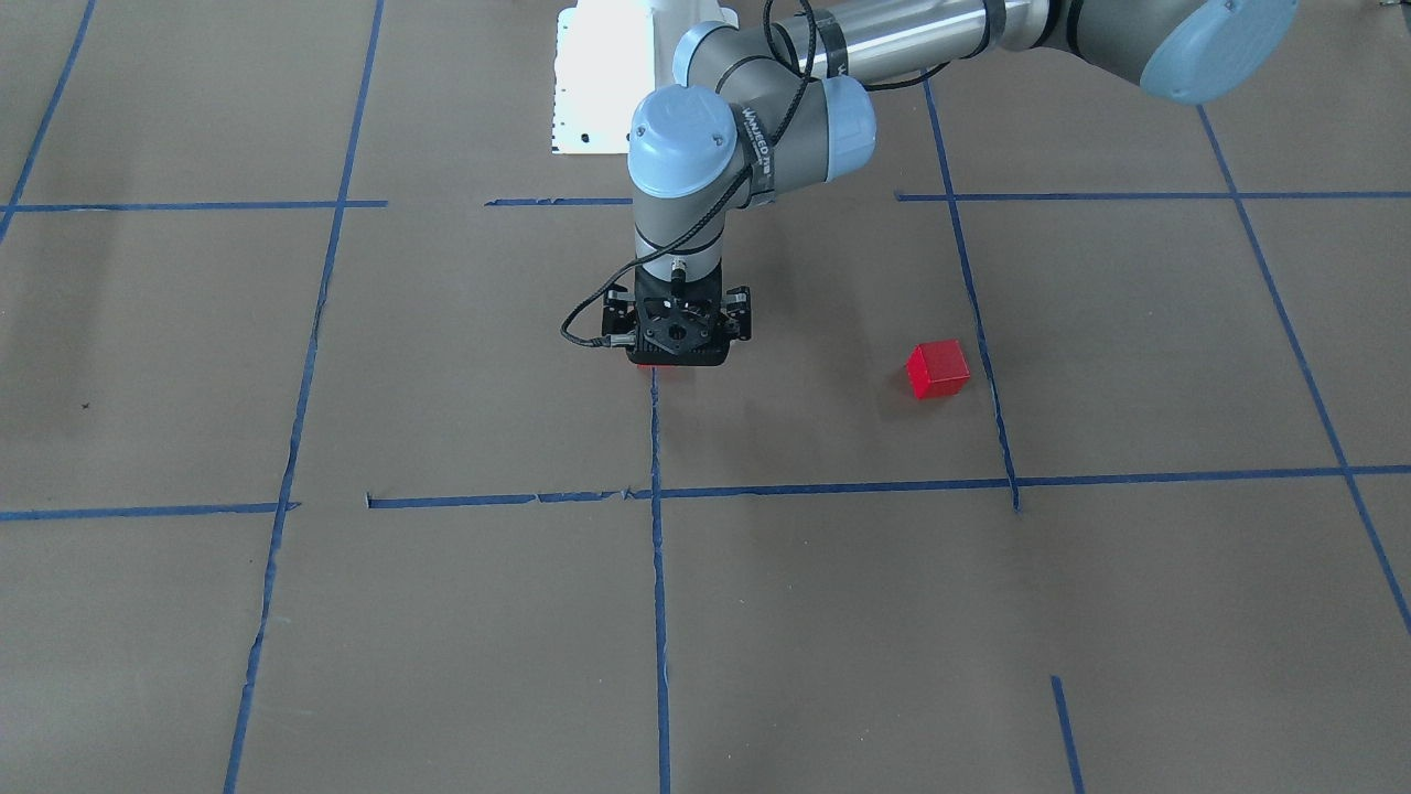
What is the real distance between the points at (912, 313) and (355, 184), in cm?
73.1
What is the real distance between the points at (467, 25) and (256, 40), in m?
0.293
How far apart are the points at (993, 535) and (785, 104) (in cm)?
52.4
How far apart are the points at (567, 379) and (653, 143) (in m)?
0.411
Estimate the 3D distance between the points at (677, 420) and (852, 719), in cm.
36.4
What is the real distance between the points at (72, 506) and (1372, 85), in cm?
180.0
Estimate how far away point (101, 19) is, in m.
1.076
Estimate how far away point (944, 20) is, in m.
0.701
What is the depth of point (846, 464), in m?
0.857
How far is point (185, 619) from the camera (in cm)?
76.4
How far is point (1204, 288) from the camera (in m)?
0.978
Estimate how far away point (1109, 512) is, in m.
0.847
